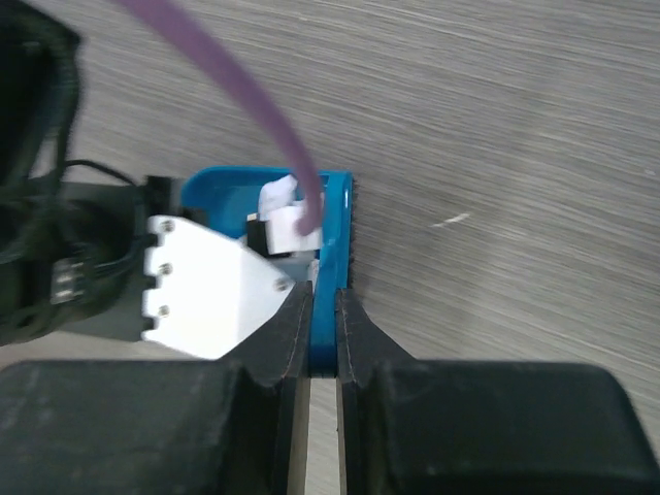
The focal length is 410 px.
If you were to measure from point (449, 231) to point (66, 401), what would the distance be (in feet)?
0.795

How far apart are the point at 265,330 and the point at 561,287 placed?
206mm

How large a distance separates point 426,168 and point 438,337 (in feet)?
0.353

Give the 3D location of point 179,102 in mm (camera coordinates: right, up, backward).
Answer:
(-115, 109, -304)

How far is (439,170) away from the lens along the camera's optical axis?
0.842 feet

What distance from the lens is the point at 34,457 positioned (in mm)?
30

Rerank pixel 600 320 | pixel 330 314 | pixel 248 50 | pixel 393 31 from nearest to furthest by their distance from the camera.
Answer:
pixel 330 314 → pixel 600 320 → pixel 393 31 → pixel 248 50

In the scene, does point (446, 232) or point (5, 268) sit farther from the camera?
point (446, 232)

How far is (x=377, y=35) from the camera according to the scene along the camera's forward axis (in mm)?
270

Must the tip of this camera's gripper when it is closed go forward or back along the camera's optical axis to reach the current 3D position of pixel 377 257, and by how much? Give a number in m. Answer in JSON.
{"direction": "forward", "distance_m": 0.115}

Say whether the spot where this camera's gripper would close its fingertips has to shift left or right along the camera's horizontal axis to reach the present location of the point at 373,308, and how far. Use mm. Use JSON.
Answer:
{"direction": "right", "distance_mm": 30}

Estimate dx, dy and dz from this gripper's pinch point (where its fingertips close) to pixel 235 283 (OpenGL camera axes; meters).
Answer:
(-0.038, 0.003, -0.024)

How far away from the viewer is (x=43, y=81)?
112 mm

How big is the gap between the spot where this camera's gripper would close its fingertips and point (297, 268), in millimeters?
36

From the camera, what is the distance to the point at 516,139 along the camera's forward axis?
0.809 feet

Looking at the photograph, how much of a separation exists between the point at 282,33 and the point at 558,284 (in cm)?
24.8

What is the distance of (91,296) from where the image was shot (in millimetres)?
164

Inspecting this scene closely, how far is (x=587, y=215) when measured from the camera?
23.5cm

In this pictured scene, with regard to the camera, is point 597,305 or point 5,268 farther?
point 597,305

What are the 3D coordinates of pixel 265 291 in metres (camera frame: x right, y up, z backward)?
(-0.029, -0.019, -0.175)

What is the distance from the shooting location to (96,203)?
185 mm

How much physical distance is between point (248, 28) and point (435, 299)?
0.768ft

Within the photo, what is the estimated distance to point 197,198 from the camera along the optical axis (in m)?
0.280

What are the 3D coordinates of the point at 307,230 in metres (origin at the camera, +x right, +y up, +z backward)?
(-0.010, 0.007, -0.170)

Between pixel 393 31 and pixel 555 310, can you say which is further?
pixel 393 31

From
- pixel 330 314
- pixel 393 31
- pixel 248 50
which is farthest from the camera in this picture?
pixel 248 50

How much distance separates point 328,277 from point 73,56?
4.05 inches
